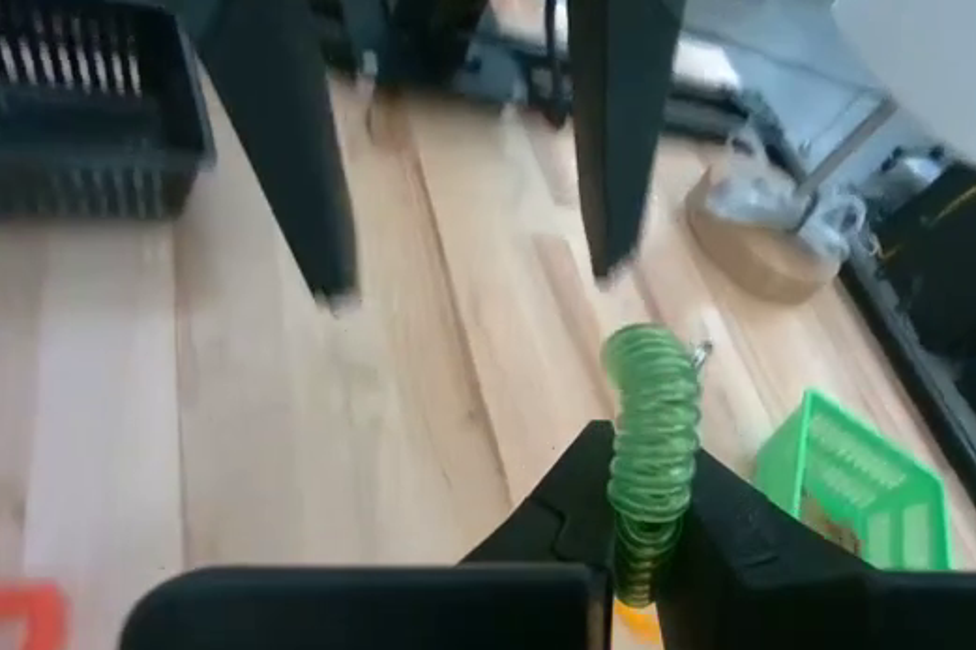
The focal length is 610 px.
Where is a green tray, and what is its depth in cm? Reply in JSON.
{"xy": [843, 480], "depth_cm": 39.8}
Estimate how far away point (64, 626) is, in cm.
20.3
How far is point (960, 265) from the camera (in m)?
2.183
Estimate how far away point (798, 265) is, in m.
0.484
